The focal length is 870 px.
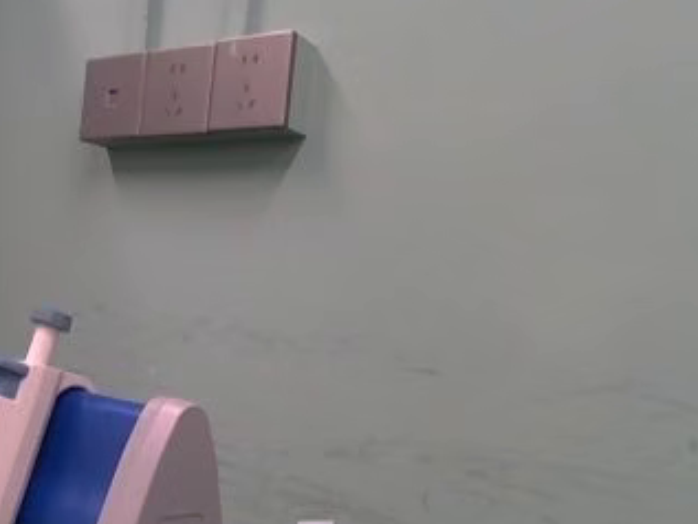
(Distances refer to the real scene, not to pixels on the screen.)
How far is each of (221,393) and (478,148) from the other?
32.4 cm

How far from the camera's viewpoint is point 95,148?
0.94m

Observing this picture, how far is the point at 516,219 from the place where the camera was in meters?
0.70

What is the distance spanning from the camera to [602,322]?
654mm

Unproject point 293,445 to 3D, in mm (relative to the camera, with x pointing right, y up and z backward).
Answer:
(-50, -165, -766)

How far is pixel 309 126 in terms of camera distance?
80.3 cm

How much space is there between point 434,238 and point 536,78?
0.478ft

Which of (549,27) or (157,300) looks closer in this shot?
(549,27)

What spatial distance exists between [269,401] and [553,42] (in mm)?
382

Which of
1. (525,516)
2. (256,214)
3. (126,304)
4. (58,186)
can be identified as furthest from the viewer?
(58,186)

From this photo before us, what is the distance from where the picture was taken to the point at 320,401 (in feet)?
2.49

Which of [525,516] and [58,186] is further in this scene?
[58,186]

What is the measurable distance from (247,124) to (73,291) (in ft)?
0.97

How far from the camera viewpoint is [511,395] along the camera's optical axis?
67.8 cm

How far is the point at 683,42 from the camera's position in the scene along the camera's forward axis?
657 mm

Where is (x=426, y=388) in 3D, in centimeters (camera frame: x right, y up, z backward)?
(6.2, -10.4, -71.3)

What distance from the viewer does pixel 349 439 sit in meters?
0.74

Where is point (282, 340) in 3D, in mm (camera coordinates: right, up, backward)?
(-61, -72, -786)

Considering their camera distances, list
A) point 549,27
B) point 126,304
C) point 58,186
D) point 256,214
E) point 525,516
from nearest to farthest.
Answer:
point 525,516 → point 549,27 → point 256,214 → point 126,304 → point 58,186

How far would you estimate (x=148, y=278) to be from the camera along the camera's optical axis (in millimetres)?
875

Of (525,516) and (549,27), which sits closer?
(525,516)

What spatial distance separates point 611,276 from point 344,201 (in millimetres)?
237

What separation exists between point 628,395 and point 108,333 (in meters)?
0.52
